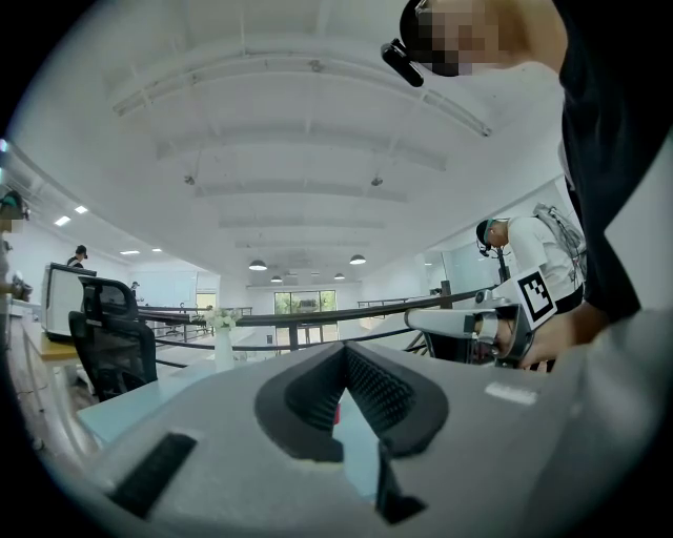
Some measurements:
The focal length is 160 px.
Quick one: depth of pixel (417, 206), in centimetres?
404.0 centimetres
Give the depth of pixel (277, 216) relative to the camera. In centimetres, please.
449.5 centimetres
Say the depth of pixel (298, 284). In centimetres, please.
661.5 centimetres
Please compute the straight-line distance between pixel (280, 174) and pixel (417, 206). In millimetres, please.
3626 millimetres
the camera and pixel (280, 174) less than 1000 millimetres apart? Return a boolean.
false
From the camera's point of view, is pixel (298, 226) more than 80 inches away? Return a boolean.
true
